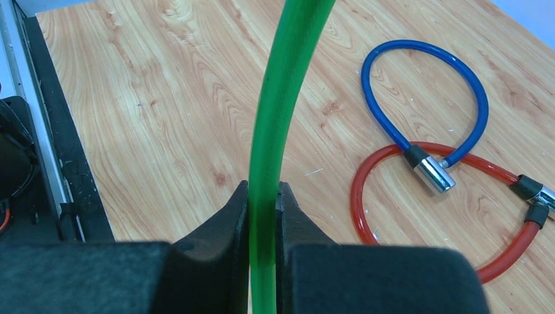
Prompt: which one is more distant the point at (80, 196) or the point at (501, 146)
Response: The point at (501, 146)

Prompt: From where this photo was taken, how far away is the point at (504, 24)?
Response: 52.7 cm

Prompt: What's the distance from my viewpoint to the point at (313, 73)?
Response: 42.4 cm

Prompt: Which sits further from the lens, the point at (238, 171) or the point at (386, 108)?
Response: The point at (386, 108)

